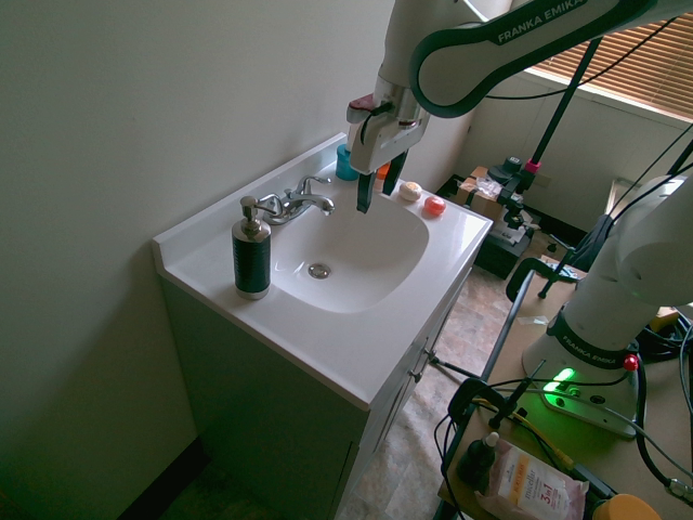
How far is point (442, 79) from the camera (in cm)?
49.9
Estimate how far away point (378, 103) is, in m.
0.651
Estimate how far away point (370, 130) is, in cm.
62.2
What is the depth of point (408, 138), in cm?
72.8
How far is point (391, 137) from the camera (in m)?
0.674
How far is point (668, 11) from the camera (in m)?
0.436
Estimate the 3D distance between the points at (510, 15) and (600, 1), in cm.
8.3
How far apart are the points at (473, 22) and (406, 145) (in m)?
0.221
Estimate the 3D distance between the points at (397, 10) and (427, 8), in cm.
4.2
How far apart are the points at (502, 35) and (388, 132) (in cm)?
22.1
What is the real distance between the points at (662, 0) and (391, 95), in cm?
32.1
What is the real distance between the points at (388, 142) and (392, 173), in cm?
12.6
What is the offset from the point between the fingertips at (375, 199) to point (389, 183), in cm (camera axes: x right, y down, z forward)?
2.7, -3.3, 1.4
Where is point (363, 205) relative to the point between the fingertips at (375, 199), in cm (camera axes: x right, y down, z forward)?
-2.4, 1.5, -4.1
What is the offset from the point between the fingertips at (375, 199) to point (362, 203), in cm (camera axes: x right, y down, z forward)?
-2.6, 1.2, -4.3
